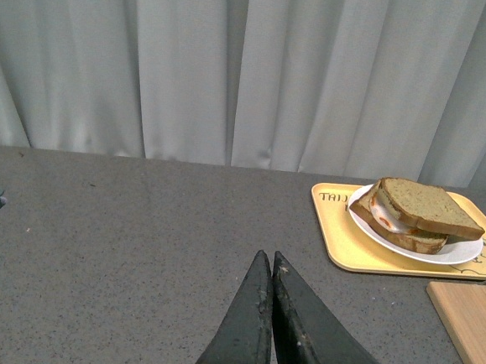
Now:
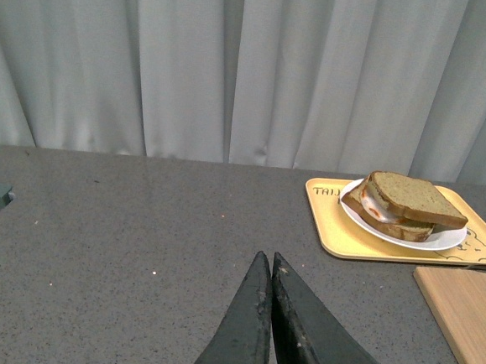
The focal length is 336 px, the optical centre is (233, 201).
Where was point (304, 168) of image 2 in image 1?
[309, 171]
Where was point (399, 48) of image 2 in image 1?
[412, 47]
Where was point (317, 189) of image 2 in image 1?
[324, 194]
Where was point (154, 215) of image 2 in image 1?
[153, 223]
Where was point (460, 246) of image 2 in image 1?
[476, 258]
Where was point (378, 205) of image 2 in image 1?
[389, 214]
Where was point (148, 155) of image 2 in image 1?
[147, 157]
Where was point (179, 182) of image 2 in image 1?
[179, 186]
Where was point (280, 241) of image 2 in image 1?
[285, 251]
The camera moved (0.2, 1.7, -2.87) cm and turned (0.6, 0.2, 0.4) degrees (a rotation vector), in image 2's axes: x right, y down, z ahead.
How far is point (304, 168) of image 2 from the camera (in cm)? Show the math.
Same point in image 1: (309, 171)
Lens distortion: small
With the camera's turn undone = (309, 171) rotated by (-0.6, -0.2, -0.4) degrees = (308, 174)
Shift in y = 174 − 168 = 6 px, too small to triangulate
Estimated depth ≈ 73.6 cm
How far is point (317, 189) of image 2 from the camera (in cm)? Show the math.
Same point in image 1: (324, 194)
Lens distortion: small
With the camera's turn undone = (324, 194) rotated by (-0.6, -0.2, -0.4) degrees = (323, 197)
Shift in y = 197 − 189 = 8 px, too small to triangulate
Estimated depth ≈ 67.4 cm
